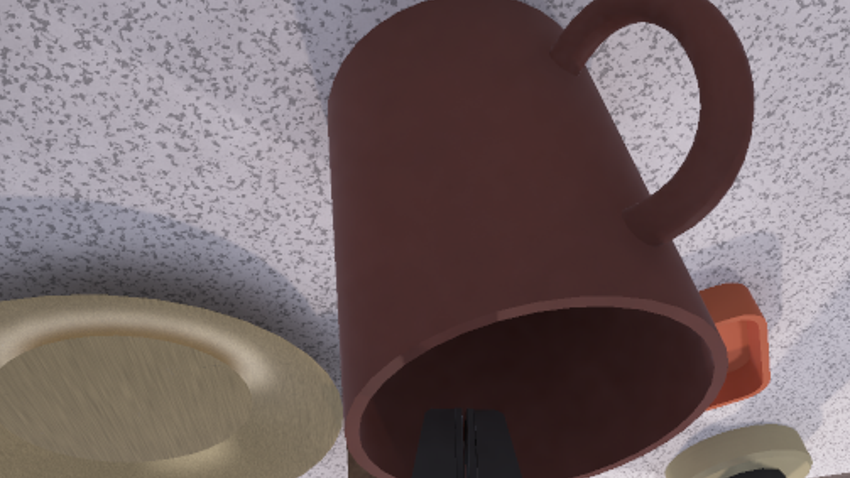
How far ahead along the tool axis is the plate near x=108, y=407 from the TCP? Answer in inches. 4.4 inches
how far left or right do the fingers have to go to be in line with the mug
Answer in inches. right by 0.4 inches
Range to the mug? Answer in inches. 5.3 inches
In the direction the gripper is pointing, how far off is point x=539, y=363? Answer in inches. 1.9 inches
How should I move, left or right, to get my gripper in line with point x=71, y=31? left
